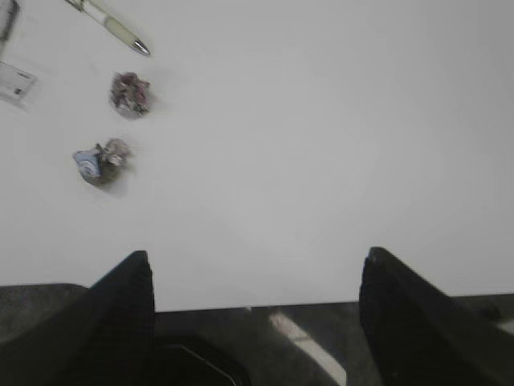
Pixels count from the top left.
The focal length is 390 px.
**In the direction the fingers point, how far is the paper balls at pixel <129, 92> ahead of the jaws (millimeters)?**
Around 222 mm

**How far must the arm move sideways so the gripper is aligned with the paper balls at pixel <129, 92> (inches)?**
Left 3.8 in

